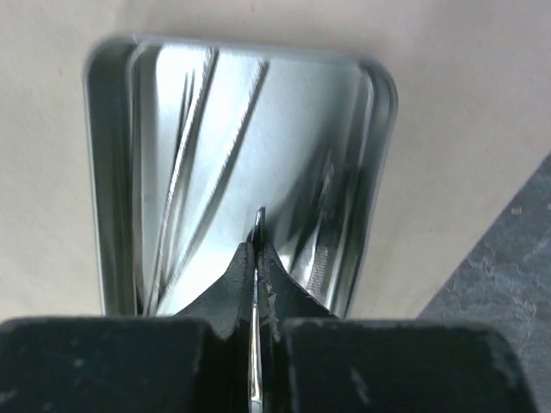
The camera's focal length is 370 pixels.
Tell me the distance between the camera and the surface at x=27, y=212. Tell me briefly.
Roughly 15.0 cm from the viewpoint.

Which has more distance from the camera: the surface at x=0, y=317 or the surface at x=461, y=57? Tell me briefly.
It's the surface at x=0, y=317.

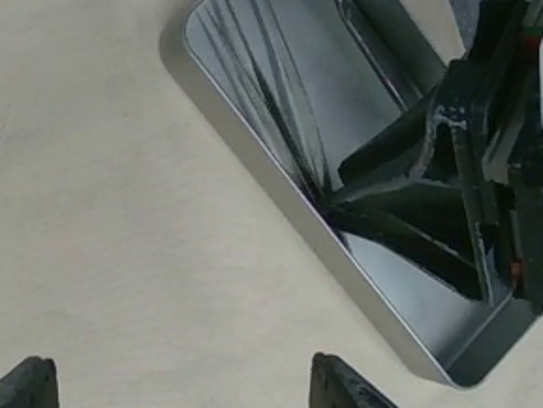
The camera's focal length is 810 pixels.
Tell me the distance between the camera and the surface at x=496, y=125. Tell me briefly.
Roughly 23.6 cm from the viewpoint.

Which has more distance from the camera: the surface at x=423, y=85 or the surface at x=40, y=89? Tell me briefly.
It's the surface at x=423, y=85.

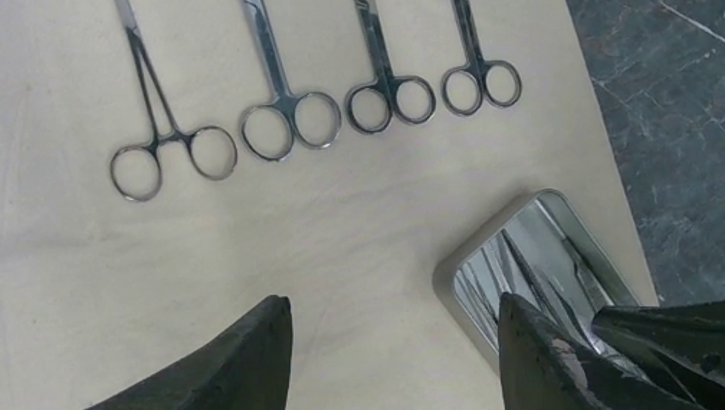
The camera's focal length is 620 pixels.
Tell me the distance between the camera and the surface at x=61, y=317. Tell me briefly.
Roughly 30.3 cm from the viewpoint.

Which has more distance from the camera: the surface at x=686, y=253 or the surface at x=128, y=322? Tell me briefly.
It's the surface at x=686, y=253.

